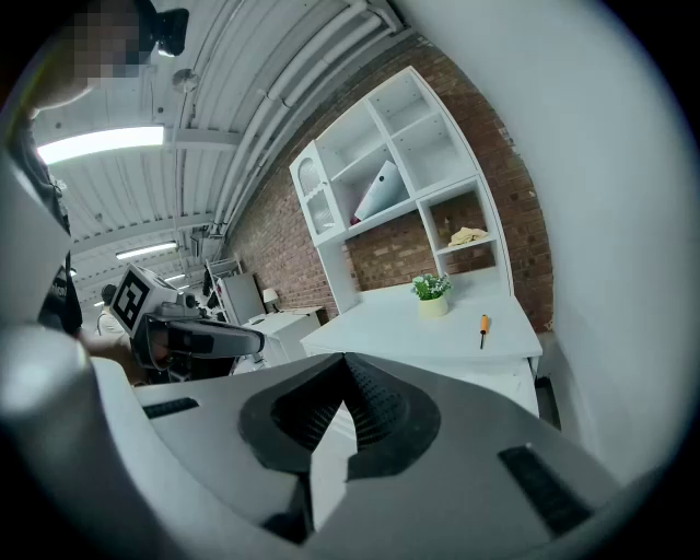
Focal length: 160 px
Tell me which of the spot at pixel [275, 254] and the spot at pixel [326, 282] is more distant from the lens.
spot at pixel [275, 254]

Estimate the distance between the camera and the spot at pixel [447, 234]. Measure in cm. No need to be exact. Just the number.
88

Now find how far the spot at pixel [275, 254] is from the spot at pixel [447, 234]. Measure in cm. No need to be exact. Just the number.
203

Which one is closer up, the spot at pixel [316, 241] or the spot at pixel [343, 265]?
spot at pixel [316, 241]

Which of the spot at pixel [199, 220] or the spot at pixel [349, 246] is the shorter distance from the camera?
spot at pixel [349, 246]

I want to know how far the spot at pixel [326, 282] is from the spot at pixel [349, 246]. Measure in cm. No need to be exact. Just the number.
50

